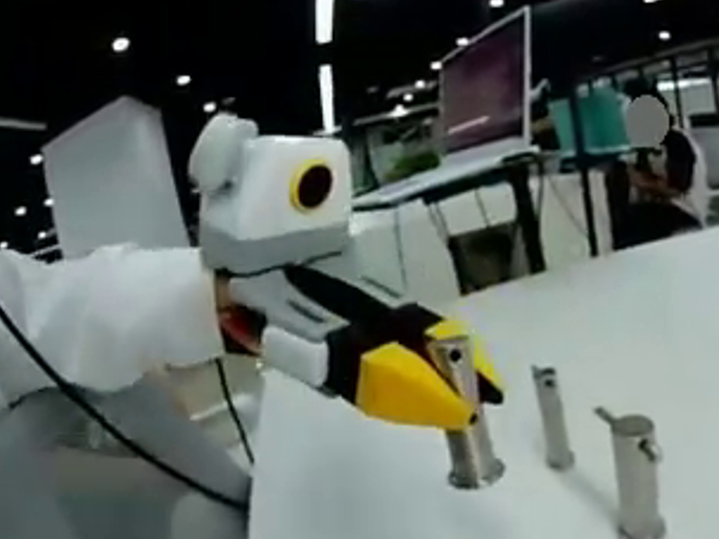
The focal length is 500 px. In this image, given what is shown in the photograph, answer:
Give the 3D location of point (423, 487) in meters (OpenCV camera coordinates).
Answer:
(0.036, 0.137, 0.295)

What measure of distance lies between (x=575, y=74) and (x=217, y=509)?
2.02 meters

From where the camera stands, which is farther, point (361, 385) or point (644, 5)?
point (644, 5)

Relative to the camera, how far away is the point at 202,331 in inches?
11.34

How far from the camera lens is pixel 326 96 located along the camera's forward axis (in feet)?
17.89

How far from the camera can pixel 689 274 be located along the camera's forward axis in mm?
527

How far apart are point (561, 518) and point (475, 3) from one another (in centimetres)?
103.2

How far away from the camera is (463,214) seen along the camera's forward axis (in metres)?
2.13

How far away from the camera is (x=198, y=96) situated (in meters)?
5.07

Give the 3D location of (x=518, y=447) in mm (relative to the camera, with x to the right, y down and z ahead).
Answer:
(102, 116, 301)

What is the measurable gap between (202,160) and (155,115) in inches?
216.85

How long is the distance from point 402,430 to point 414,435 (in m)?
0.01

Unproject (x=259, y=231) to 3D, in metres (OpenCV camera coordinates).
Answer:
(-0.049, -0.020, 0.242)

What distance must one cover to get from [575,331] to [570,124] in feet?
5.43

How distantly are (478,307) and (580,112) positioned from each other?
1.55 meters

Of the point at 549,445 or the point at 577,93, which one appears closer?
the point at 549,445

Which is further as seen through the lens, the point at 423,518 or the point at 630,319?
the point at 630,319

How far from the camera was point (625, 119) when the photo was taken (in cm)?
176.0

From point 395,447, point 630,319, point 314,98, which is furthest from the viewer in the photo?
point 314,98

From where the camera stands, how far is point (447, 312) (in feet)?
2.12

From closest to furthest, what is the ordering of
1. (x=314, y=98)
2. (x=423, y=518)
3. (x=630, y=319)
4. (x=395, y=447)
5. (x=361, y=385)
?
(x=361, y=385), (x=423, y=518), (x=395, y=447), (x=630, y=319), (x=314, y=98)

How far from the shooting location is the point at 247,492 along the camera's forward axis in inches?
15.18

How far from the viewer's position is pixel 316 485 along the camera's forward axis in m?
0.34
